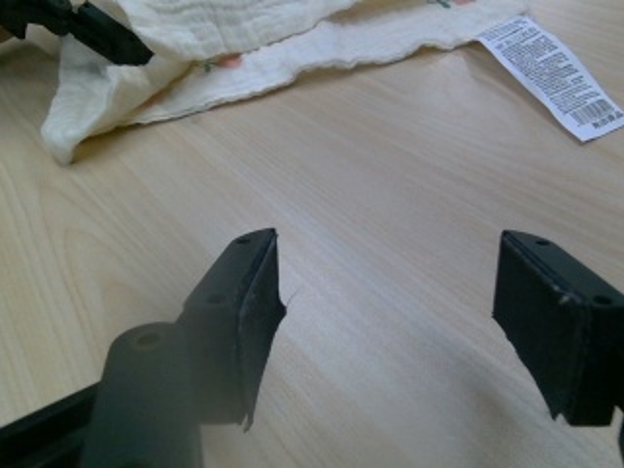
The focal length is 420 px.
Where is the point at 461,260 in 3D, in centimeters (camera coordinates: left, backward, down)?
(-5.3, -14.7, 0.9)

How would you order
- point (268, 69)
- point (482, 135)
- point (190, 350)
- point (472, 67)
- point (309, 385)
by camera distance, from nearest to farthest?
point (190, 350) → point (309, 385) → point (482, 135) → point (472, 67) → point (268, 69)

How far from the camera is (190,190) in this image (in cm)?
19.8

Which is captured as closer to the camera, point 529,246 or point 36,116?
point 529,246

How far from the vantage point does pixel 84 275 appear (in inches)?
7.10

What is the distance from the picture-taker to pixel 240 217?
0.181 m

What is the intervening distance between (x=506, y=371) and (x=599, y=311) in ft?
0.218

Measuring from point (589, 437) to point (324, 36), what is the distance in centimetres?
23.8

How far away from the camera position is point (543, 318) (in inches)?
2.99

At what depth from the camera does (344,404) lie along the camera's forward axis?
0.417ft

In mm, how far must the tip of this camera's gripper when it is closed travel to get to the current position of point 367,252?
46

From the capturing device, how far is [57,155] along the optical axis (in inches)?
8.83

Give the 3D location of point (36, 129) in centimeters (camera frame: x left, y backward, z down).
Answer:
(15.7, -25.6, -6.0)

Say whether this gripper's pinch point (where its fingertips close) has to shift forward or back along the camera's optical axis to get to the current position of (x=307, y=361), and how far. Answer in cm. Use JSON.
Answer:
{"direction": "forward", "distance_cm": 2.7}

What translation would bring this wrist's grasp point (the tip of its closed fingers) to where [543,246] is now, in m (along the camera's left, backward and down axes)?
(-0.030, 0.026, -0.006)

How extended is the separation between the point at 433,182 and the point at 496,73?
8.0 centimetres

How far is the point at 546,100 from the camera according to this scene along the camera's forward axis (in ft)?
0.597

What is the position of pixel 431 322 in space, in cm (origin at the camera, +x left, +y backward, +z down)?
(-4.0, -13.6, 2.9)

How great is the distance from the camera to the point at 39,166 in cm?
23.3

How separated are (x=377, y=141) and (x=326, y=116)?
33mm

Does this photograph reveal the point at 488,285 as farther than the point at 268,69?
No

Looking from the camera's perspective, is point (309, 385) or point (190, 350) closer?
point (190, 350)

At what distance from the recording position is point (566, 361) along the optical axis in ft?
0.225

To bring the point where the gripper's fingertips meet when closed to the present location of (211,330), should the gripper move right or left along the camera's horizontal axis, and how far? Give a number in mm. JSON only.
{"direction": "left", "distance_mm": 35}

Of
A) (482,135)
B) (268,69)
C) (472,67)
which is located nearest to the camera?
(482,135)

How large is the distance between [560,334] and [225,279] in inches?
2.39

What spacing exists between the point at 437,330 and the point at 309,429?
0.050 metres
